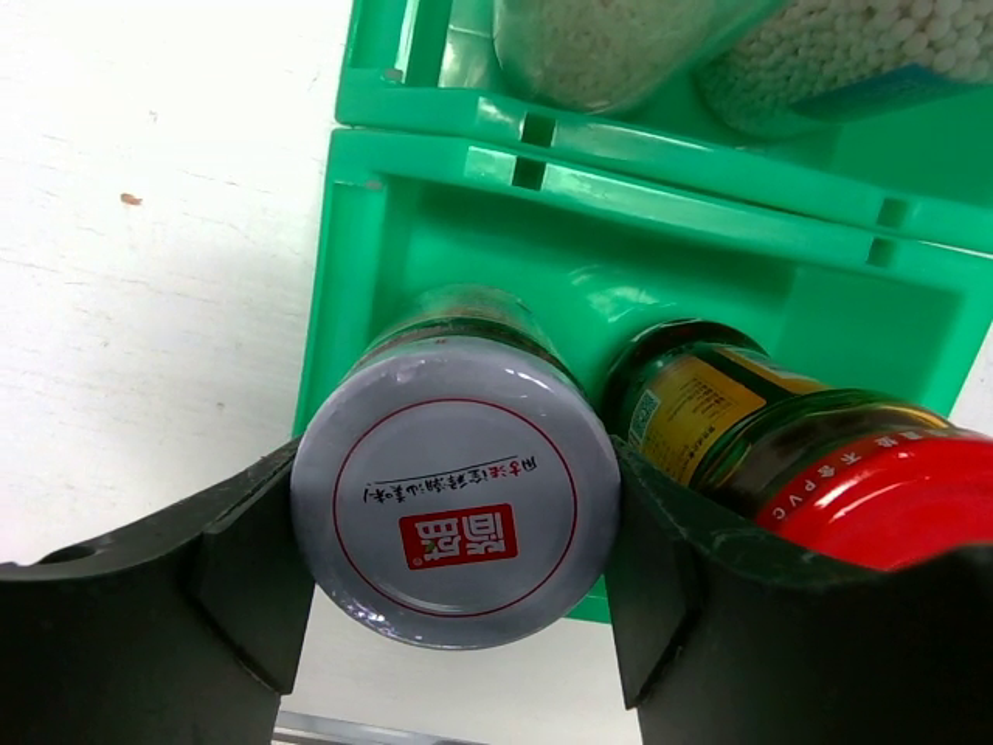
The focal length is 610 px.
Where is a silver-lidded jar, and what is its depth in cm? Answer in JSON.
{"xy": [453, 498], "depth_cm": 10.6}
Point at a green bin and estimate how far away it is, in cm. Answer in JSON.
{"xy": [747, 295], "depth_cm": 22.3}
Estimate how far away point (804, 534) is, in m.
0.108
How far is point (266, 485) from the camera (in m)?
0.106
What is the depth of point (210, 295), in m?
0.220
